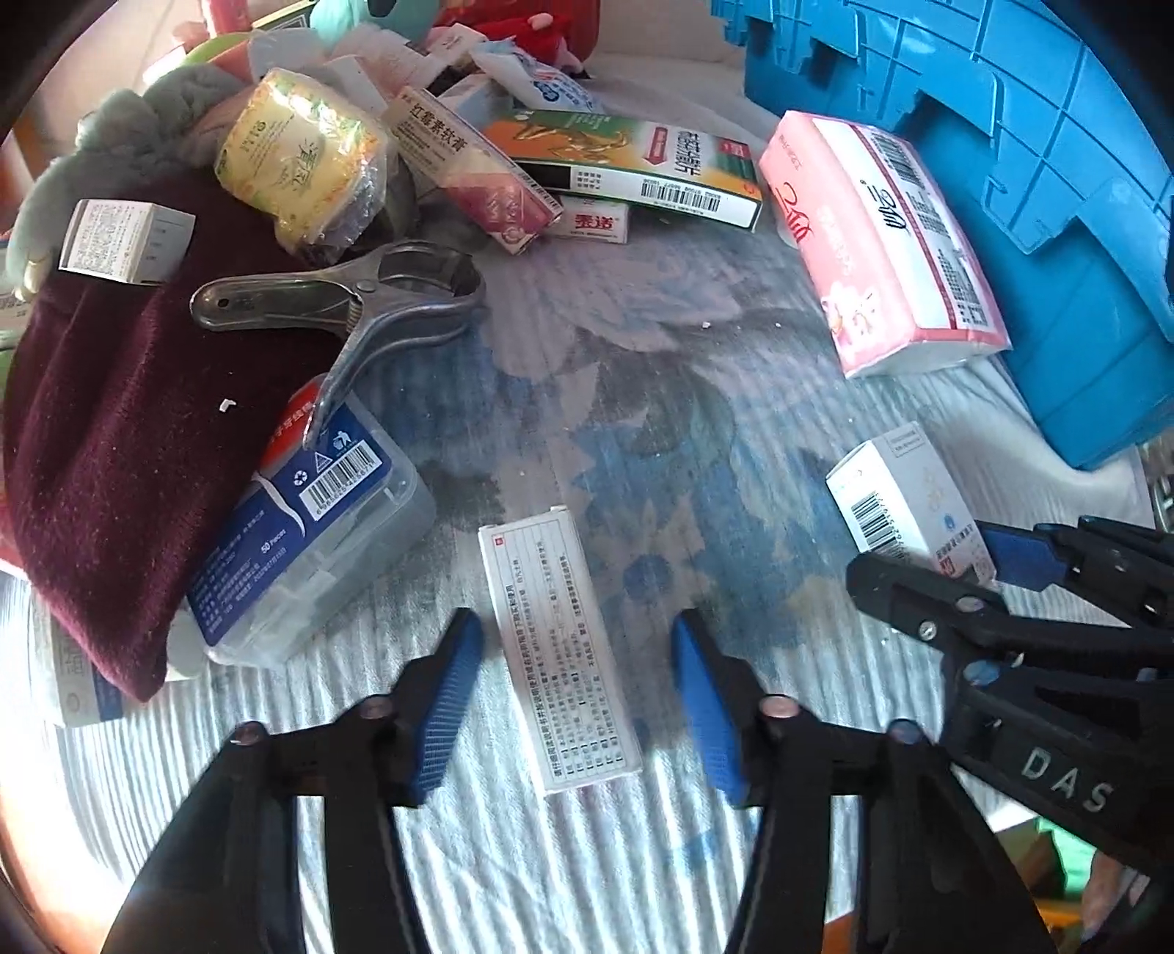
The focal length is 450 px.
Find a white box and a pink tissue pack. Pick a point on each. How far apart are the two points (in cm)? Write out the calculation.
White box: at (569, 693), depth ≈ 10.7 cm
Pink tissue pack: at (907, 299), depth ≈ 11.3 cm
Offset across the image ≈ 16.3 cm
Depth offset = 11.3 - 10.7 = 0.6 cm
Distance = sqrt(offset across the image^2 + depth offset^2) = sqrt(16.3^2 + 0.6^2) = 16.3 cm
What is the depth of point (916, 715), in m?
0.112
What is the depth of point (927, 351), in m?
0.131
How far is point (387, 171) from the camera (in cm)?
12.2
